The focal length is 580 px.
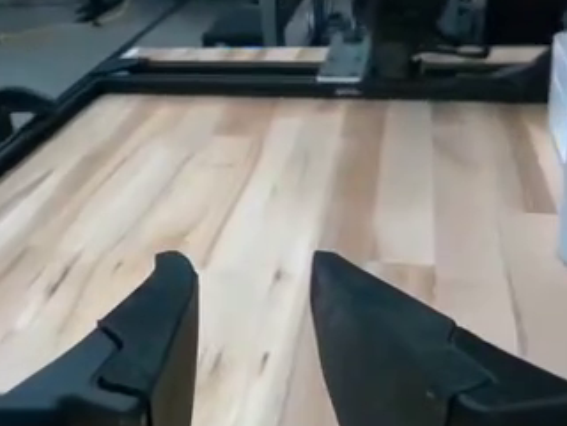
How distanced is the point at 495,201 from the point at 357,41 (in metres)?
0.35

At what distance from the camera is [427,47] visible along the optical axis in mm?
667

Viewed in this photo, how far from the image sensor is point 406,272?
40.6cm

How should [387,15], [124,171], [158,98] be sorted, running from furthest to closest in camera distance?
[158,98] > [387,15] > [124,171]

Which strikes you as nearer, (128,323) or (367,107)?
(128,323)

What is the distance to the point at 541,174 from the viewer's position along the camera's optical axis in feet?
1.67

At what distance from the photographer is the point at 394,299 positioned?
0.09m

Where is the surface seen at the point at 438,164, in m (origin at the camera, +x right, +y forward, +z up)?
(0.135, 0.533, 0.044)

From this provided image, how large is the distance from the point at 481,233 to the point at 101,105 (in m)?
0.47

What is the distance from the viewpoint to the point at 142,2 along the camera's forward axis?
4.20m

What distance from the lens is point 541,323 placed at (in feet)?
1.19

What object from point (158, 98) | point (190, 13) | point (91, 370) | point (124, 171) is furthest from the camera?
point (190, 13)

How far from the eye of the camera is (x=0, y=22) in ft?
14.10

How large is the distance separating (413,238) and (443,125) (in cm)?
20.6

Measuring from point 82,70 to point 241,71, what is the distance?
2.92 meters

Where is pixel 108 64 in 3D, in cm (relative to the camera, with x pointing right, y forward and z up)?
(-24.2, 76.2, 20.5)

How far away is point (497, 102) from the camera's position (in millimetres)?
638

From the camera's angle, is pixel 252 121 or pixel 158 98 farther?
pixel 158 98

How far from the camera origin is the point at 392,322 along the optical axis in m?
0.08

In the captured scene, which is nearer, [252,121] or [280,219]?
[280,219]

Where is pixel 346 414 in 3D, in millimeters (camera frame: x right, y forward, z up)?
(9, 92, -31)

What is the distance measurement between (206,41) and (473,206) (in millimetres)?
1889

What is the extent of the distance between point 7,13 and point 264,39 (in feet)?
10.85
